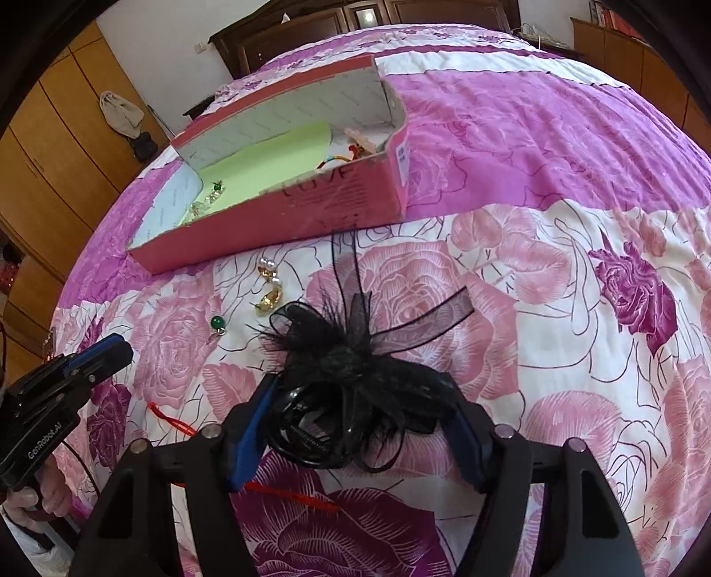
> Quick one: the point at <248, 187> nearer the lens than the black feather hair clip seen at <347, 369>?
no
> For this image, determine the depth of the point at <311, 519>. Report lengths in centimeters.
9.1 cm
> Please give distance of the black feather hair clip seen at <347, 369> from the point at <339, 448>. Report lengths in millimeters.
30 mm
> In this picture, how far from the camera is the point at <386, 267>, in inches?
6.0 in
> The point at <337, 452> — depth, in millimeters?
90 mm
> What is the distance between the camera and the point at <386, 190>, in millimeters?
146 mm
